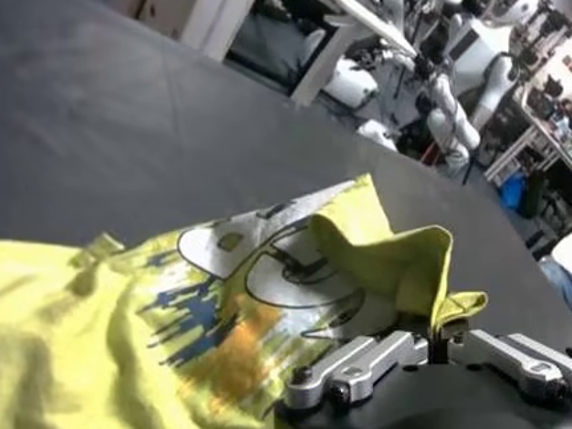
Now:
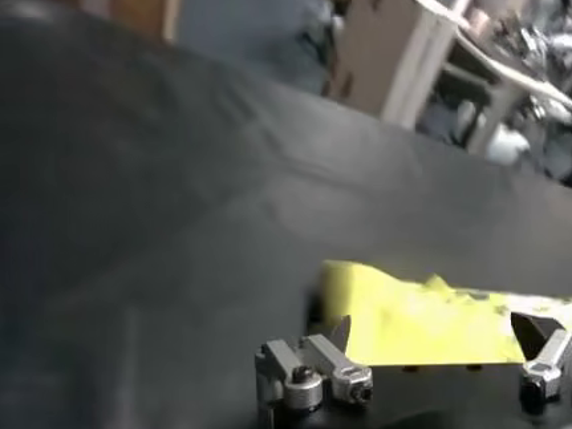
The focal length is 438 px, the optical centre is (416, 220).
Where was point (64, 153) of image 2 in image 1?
out of view
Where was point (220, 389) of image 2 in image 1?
out of view
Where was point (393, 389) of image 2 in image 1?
on the gripper
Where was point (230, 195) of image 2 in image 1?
out of view
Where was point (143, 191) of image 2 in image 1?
out of view
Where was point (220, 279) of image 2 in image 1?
out of view
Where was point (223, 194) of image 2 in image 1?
out of view
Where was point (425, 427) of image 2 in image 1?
on the gripper
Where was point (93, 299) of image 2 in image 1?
out of view
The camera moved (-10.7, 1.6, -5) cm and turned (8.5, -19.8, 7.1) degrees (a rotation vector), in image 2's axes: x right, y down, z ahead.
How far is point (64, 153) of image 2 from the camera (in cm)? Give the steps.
Same point in image 1: out of view, so can't triangulate
Depth ≈ 31.6 cm
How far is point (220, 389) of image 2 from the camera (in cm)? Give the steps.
Same point in image 1: out of view, so can't triangulate
Depth ≈ 23.2 cm
